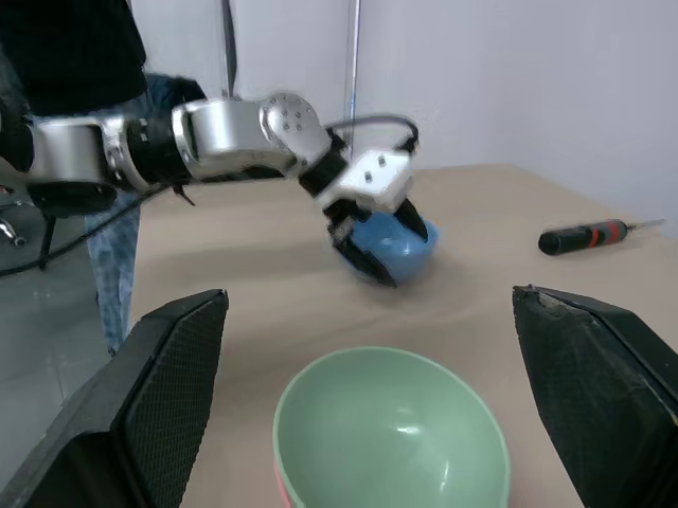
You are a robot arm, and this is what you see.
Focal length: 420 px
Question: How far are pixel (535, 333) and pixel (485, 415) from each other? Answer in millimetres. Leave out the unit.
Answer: 195

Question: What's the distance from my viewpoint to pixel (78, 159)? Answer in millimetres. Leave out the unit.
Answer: 324

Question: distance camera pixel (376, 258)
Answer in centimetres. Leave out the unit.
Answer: 44.5

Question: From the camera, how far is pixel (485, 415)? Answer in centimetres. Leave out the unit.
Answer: 25.8

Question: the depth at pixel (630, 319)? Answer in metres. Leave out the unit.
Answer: 0.072

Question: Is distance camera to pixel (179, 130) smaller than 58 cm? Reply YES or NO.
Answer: YES.

